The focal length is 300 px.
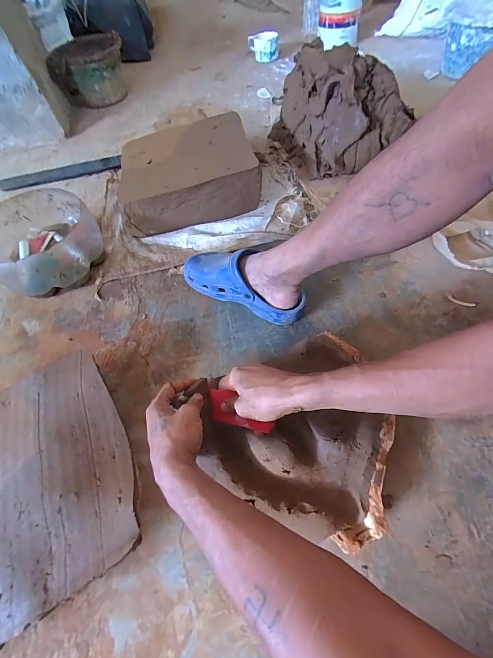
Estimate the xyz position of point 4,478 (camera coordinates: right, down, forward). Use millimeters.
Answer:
(-343, 212, 423)

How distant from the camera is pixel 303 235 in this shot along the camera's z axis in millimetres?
459

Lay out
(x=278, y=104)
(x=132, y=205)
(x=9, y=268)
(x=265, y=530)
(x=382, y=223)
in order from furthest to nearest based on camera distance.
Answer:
(x=278, y=104) → (x=132, y=205) → (x=9, y=268) → (x=382, y=223) → (x=265, y=530)

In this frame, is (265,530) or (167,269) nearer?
(265,530)

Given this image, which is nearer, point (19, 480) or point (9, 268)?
point (19, 480)

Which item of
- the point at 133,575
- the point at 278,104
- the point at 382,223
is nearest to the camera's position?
the point at 382,223

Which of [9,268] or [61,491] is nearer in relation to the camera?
[61,491]

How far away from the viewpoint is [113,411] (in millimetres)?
480

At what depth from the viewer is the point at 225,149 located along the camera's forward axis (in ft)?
2.345

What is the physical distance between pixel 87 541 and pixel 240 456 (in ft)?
0.712

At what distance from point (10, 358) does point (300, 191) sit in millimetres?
766

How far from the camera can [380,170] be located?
32.9cm

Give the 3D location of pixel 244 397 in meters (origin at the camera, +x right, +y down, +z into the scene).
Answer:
(-0.003, 0.087, 0.376)

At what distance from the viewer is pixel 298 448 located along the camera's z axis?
1.480ft

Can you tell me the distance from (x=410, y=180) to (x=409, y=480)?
1.332 ft

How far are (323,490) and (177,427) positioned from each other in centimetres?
21.9

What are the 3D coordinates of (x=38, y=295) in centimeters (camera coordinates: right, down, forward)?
(-44.6, -7.2, 63.9)

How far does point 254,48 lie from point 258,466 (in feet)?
5.358

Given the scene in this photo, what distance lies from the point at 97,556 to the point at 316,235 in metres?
0.504

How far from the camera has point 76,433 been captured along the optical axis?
0.452m

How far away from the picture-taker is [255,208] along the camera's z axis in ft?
2.487

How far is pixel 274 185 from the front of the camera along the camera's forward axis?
32.04 inches

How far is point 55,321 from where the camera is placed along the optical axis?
2.109 feet
